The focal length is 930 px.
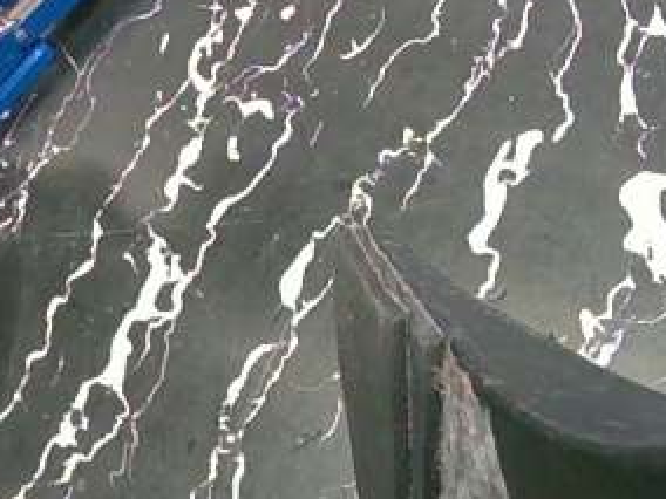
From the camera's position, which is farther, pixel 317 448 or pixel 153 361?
pixel 153 361

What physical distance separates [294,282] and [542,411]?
28.5 centimetres

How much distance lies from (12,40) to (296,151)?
0.149 m

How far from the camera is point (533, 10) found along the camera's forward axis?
37.1 cm

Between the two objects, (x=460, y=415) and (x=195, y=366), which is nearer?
(x=460, y=415)

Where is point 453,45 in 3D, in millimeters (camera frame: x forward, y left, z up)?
(375, -49, 83)

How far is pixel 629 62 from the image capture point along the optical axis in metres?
0.354

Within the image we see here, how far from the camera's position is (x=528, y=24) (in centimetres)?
37.0

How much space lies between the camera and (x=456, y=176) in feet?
1.170

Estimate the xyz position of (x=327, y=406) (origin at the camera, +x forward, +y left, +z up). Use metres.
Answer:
(0.341, 0.003, -0.055)

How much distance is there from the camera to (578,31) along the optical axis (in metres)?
0.364

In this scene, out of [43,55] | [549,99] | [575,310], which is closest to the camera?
[575,310]

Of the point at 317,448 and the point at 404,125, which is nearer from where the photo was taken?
the point at 317,448

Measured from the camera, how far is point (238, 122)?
0.390 metres

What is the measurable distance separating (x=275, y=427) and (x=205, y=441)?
27mm

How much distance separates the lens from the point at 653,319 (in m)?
0.323

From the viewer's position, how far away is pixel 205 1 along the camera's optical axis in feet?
1.366

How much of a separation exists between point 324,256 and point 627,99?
0.126 meters

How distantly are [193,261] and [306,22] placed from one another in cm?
11.6

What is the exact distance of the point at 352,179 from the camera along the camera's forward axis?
0.367 meters

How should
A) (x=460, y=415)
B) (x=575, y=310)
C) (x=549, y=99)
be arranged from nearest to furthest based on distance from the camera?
(x=460, y=415) → (x=575, y=310) → (x=549, y=99)

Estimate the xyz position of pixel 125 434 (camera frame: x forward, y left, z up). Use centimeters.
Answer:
(35.6, 8.0, -7.0)

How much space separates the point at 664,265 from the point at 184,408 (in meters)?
0.178
